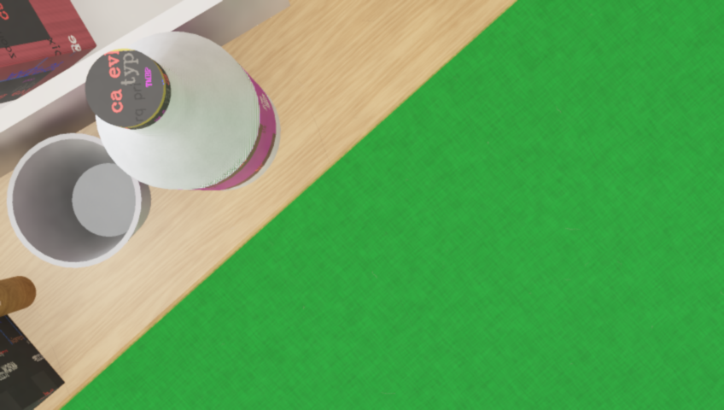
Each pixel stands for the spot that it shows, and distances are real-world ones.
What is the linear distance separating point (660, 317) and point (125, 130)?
51.04 inches

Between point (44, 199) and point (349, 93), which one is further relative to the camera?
point (349, 93)

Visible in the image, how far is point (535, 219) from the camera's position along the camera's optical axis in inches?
65.37

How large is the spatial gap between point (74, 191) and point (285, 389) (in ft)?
3.209

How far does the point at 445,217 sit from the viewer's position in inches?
65.37

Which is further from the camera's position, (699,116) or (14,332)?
(699,116)

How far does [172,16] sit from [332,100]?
0.493ft

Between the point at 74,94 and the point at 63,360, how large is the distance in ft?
0.646

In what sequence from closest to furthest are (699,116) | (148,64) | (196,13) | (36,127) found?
(148,64), (196,13), (36,127), (699,116)

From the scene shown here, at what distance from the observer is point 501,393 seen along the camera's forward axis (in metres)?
1.663

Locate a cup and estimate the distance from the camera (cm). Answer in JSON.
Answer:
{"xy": [74, 202], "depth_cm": 72.8}

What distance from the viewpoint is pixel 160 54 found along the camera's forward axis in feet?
1.673

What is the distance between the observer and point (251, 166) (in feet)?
2.068

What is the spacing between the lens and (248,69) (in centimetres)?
73.1

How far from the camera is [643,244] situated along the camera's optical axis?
1.661 meters

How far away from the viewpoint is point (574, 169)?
1.660 metres

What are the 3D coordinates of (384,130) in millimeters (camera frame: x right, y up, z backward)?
(33, 109, -1659)

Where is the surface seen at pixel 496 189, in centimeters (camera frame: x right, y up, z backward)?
(19.7, 2.3, -166.0)
